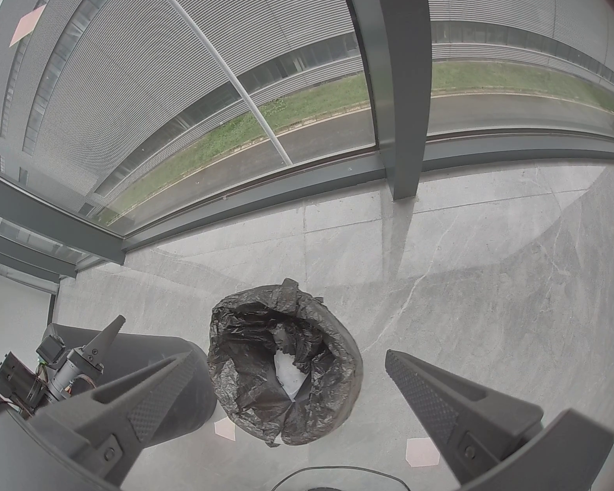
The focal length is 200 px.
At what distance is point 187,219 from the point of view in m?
0.748

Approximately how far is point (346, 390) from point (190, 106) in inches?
25.42

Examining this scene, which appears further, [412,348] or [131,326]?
[131,326]

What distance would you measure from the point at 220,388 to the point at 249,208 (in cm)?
54.8

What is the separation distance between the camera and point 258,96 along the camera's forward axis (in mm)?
400

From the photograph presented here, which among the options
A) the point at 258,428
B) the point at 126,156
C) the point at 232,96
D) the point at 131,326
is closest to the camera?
the point at 258,428

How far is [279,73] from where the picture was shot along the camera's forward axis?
0.356 meters

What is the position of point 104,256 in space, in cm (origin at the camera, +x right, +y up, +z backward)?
(-115.8, -5.0, -82.8)

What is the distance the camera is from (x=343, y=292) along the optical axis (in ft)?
1.631

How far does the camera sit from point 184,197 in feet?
2.356

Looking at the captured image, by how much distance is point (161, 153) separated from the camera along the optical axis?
50.6cm

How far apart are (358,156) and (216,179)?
473 millimetres

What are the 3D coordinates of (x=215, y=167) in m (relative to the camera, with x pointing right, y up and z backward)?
(-0.294, 0.257, -0.598)

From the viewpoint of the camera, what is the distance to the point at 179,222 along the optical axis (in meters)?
0.760

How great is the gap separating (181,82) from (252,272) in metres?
0.543

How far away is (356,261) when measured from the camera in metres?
0.513

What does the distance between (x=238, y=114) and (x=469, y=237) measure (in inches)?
25.47

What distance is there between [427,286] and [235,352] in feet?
1.429

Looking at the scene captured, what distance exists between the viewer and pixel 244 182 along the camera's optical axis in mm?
670

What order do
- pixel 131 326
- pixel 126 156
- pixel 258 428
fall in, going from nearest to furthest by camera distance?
pixel 258 428
pixel 126 156
pixel 131 326

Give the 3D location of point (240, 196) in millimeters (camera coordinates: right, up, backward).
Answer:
(-231, 170, -672)

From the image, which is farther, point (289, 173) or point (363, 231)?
point (289, 173)

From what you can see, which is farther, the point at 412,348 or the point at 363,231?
the point at 363,231
